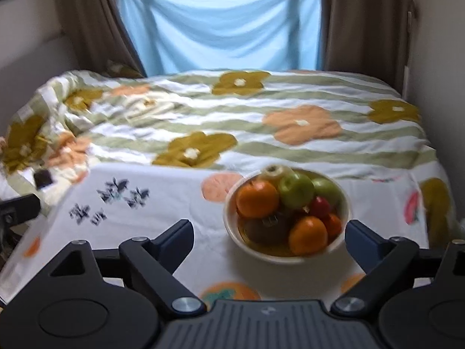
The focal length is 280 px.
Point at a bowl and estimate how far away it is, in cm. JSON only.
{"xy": [273, 254], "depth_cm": 38.3}
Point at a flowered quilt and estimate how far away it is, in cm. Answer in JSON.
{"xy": [339, 126], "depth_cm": 101.3}
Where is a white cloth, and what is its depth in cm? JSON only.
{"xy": [216, 261], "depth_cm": 38.9}
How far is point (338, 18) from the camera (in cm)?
133.6
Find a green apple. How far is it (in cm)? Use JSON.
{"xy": [295, 188], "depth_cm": 39.7}
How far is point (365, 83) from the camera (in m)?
1.317
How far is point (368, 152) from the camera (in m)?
0.876
